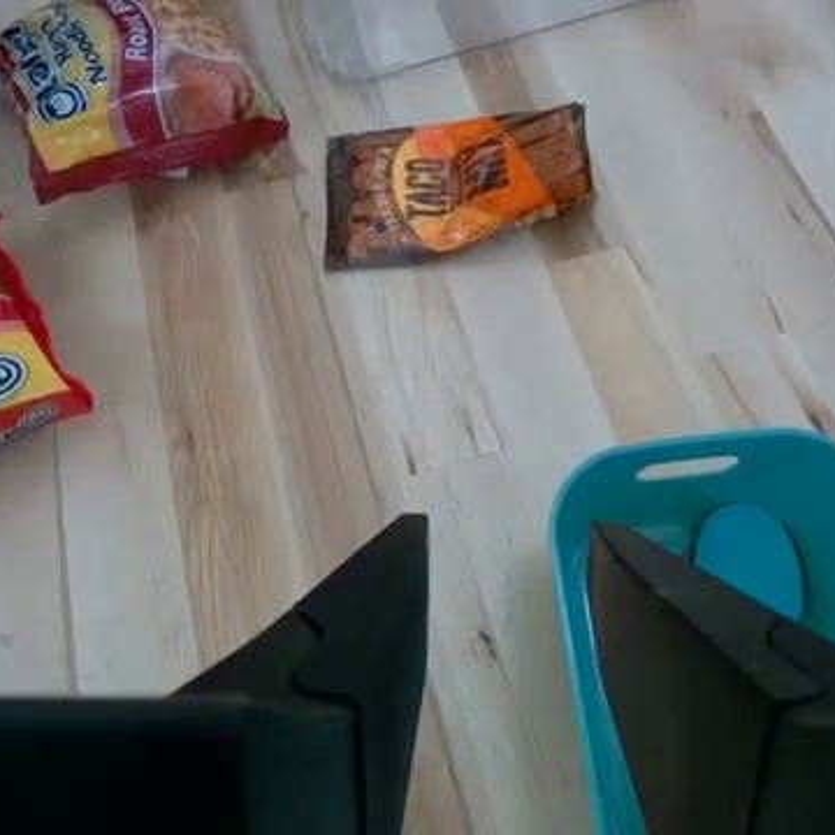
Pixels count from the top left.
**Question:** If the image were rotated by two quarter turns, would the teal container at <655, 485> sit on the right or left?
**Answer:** left

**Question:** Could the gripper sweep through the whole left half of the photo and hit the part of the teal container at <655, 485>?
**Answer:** no

